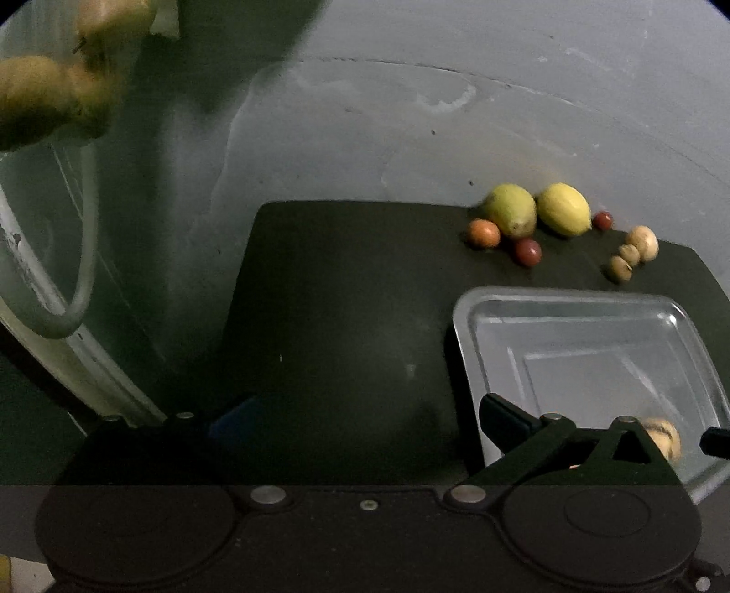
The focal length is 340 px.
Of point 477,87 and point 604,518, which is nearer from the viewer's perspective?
point 604,518

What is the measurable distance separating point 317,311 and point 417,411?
9.8 cm

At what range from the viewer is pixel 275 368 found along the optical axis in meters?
0.211

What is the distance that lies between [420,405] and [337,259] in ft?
0.447

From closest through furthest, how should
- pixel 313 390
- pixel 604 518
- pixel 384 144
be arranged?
pixel 604 518, pixel 313 390, pixel 384 144

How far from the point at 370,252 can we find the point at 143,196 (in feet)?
0.848

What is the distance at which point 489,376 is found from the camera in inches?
8.55

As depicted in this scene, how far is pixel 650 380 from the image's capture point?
0.219 metres

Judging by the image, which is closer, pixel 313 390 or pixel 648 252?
pixel 313 390

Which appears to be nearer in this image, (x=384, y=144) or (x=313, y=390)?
(x=313, y=390)

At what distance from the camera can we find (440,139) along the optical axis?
284 millimetres

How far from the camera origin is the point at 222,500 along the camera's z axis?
0.054 m

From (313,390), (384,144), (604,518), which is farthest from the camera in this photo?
(384,144)

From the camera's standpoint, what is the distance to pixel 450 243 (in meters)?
0.301

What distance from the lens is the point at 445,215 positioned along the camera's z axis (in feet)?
1.080

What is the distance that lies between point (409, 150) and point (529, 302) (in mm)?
174

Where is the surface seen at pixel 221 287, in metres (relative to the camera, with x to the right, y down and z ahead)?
(-0.187, -0.031, 0.414)

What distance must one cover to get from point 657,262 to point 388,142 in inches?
15.01

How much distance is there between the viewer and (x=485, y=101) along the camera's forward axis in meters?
0.252

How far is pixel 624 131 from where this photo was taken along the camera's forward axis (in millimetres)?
256

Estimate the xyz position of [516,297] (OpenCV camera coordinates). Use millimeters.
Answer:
(113, -11, 241)

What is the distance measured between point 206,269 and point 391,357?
11.18 inches

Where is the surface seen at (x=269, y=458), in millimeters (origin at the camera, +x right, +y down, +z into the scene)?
(-54, 82, 175)
